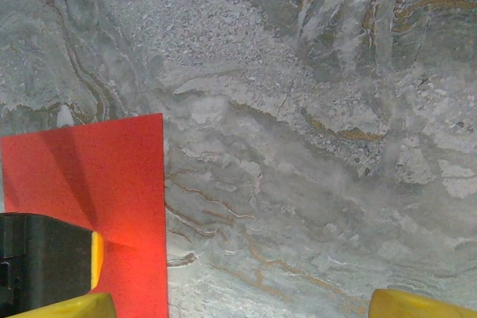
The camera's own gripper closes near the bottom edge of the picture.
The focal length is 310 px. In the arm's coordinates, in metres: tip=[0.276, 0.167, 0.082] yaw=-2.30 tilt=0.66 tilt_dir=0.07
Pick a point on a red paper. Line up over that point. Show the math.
Red paper: pixel (93, 177)
Going straight down, the gripper lands at: (308, 259)
Gap right in the image ≈ -0.158 m
Gap up in the image ≈ 0.048 m
Image right, in the arm's axes = (cos(yaw), sin(yaw)) = (cos(-2.30), sin(-2.30)) = (-0.666, -0.746)
Image up, in the arm's axes = (-sin(yaw), cos(yaw)) = (0.746, -0.666)
Move = gap right × image right + gap up × image up = -0.158 × (-0.666, -0.746) + 0.048 × (0.746, -0.666) = (0.141, 0.086) m
Goal = tip + move = (0.276, 0.167) + (0.141, 0.086) = (0.417, 0.253) m
Length of the move = √(0.141² + 0.086²) = 0.165 m
Lined up already (within 0.02 m)? 0.165 ≥ 0.02, so no
